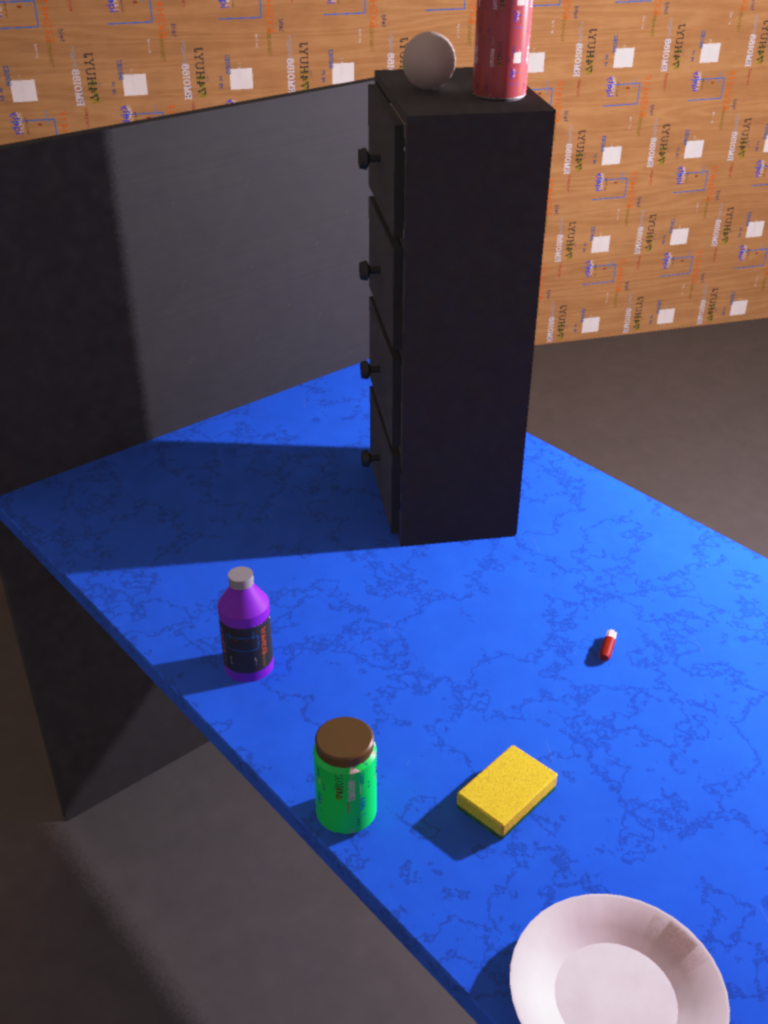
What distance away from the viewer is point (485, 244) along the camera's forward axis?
4.284ft

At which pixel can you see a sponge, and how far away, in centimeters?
(506, 791), 113.8 centimeters

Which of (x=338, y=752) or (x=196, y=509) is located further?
(x=196, y=509)

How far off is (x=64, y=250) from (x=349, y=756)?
3.029ft

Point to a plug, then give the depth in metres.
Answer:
[607,646], 1.350 metres

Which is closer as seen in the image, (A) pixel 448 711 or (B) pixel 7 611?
(A) pixel 448 711

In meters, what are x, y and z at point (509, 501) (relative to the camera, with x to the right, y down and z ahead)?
(0.186, -0.016, 1.537)

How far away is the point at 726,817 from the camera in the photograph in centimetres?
114.1

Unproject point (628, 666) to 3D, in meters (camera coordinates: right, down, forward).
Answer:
(0.315, 0.199, 1.339)

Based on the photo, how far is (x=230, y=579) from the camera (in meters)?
1.25

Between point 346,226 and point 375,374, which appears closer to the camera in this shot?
point 375,374

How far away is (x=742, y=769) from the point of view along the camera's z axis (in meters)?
1.20

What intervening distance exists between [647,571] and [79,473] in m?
0.92

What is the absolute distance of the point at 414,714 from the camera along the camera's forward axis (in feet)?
4.16

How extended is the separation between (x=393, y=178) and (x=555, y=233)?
8.405 feet

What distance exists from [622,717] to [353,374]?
0.98 m

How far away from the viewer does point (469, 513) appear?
60.53 inches

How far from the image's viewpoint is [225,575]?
58.82 inches

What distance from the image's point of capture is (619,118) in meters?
3.51
